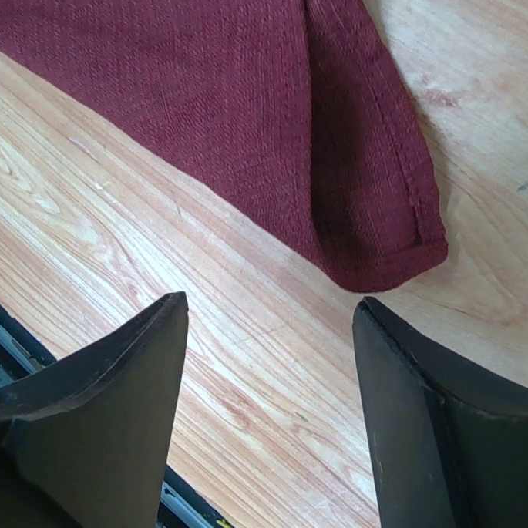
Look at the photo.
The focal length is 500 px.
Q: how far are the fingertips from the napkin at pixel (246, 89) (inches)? 2.9 inches
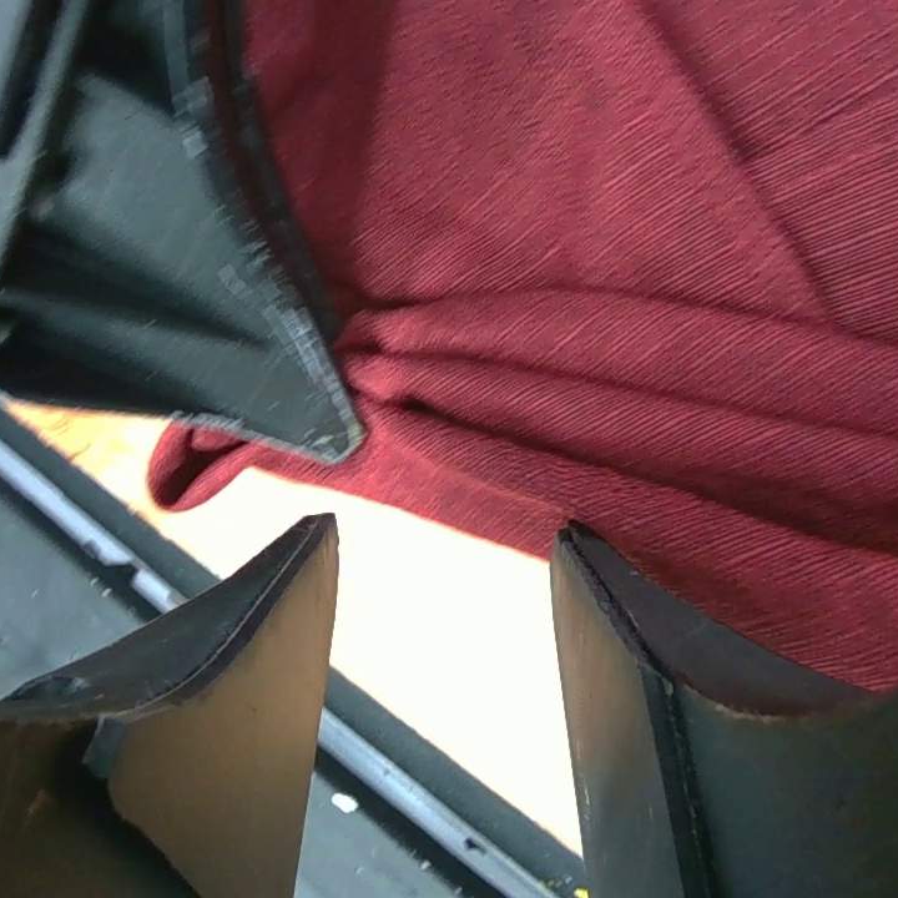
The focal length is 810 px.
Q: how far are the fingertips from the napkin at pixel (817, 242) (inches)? 3.2 inches
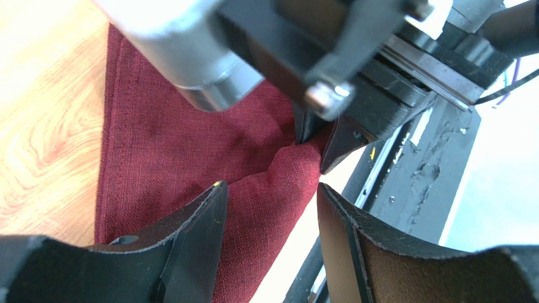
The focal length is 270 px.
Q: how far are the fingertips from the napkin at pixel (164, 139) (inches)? 2.7 inches
